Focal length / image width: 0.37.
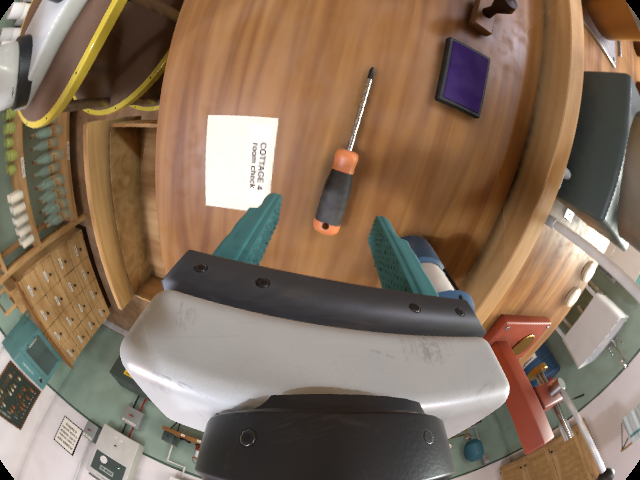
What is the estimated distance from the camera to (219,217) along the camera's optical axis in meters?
0.299

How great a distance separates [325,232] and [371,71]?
7.59 inches

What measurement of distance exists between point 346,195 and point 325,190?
0.024 m

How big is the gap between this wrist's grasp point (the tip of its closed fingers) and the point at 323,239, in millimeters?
127

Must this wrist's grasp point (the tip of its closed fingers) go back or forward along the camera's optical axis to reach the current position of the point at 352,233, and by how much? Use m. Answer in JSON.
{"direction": "forward", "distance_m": 0.121}

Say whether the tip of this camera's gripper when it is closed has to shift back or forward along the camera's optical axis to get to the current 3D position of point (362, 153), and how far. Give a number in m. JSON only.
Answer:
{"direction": "forward", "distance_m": 0.072}

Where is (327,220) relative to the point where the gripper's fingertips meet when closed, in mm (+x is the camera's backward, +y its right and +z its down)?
(-79, 3, -5)

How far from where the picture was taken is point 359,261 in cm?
32.5

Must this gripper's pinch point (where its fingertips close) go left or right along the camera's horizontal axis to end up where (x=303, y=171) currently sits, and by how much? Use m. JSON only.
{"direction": "left", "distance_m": 0.025}

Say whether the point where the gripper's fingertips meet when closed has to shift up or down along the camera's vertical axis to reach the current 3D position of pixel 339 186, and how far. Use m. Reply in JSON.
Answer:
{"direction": "up", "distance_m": 0.041}

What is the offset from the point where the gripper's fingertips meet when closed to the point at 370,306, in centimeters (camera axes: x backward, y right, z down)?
(11.6, 1.0, 3.8)

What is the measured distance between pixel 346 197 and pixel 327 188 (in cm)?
2.3

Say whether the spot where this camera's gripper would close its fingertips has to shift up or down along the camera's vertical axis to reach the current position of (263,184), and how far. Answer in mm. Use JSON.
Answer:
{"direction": "up", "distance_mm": 51}

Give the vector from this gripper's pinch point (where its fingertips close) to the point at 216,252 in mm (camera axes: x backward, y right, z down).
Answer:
(92, -50, 23)

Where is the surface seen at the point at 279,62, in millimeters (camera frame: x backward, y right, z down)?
(-207, -45, -199)

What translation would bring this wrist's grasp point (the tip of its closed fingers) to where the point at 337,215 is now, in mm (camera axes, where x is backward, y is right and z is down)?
(-76, 14, -10)

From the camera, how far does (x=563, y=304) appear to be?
0.387 m

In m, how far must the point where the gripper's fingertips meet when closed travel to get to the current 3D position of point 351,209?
0.112

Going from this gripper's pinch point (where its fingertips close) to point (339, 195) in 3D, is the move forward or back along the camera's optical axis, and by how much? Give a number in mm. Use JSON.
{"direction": "forward", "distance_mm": 67}

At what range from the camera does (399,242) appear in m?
0.143
